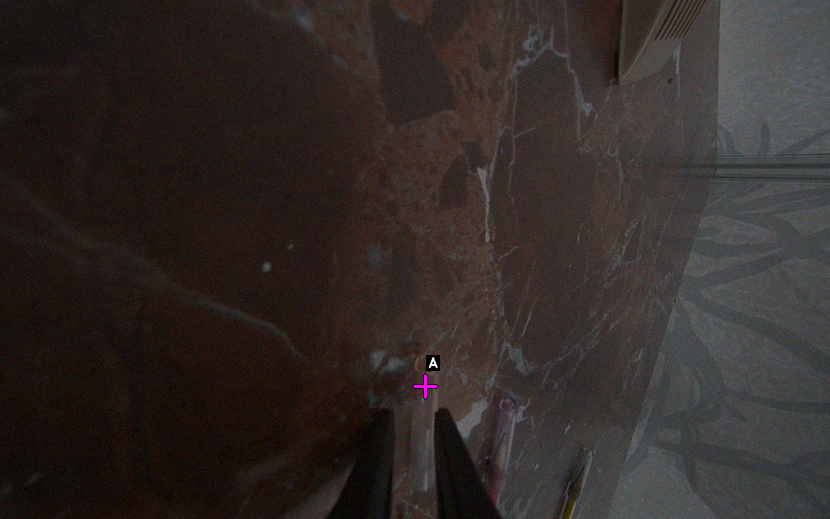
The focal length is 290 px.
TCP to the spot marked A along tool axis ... 10 mm
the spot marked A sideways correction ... 5 mm right
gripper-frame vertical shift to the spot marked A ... 4 mm up
